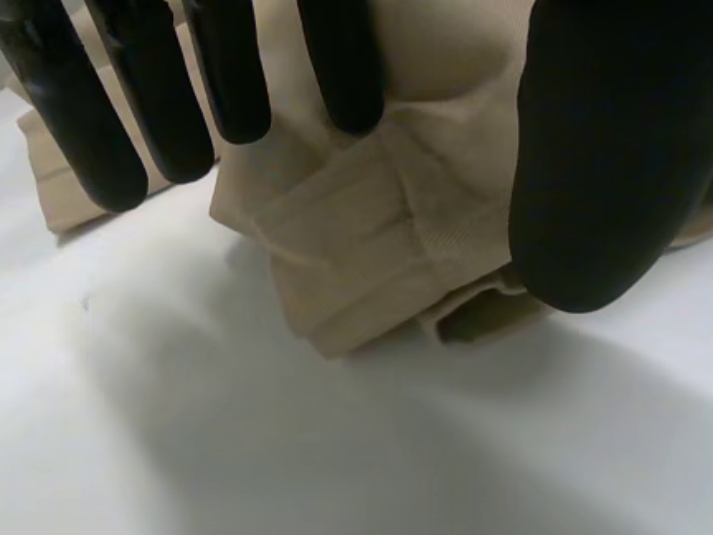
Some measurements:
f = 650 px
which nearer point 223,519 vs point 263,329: point 223,519
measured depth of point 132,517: 136 millimetres
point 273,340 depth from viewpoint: 166 millimetres
